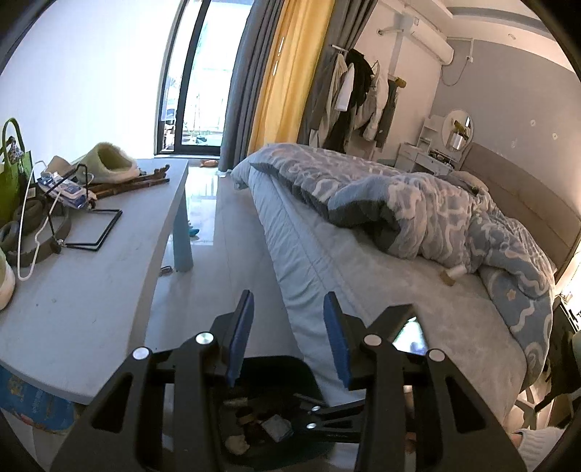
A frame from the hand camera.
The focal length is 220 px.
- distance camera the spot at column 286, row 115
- 1.71 m
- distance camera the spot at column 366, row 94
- 1.59 m
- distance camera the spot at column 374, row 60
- 1.46 m
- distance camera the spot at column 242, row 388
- 0.49 m
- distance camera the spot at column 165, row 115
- 1.67 m
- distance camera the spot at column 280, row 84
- 1.50 m
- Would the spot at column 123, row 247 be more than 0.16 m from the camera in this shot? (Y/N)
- Y
